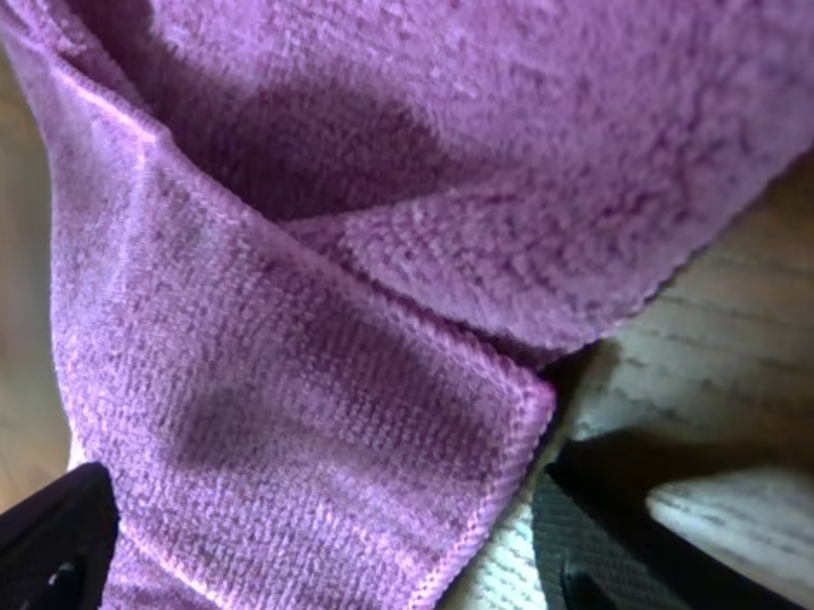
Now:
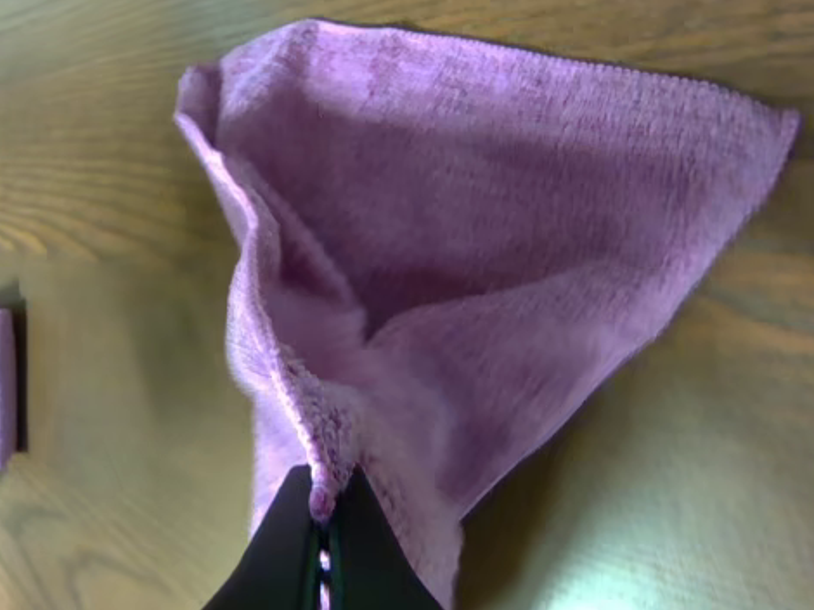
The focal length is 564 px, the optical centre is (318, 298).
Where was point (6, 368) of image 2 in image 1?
out of view
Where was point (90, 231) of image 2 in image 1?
out of view
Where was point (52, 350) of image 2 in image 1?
out of view
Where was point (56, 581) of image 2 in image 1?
[24, 492]
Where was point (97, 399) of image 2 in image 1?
[19, 306]
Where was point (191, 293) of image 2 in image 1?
hidden
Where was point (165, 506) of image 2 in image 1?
hidden
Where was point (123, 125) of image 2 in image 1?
out of view
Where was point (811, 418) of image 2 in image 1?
out of view
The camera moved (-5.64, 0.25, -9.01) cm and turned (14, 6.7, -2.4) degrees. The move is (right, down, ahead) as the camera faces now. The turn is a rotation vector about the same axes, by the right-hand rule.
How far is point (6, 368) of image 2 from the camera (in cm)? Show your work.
Match in image 1: out of view, so can't triangulate
Estimated depth ≈ 43.1 cm
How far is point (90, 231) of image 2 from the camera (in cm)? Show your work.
Match in image 1: out of view, so can't triangulate
Estimated depth ≈ 38.4 cm
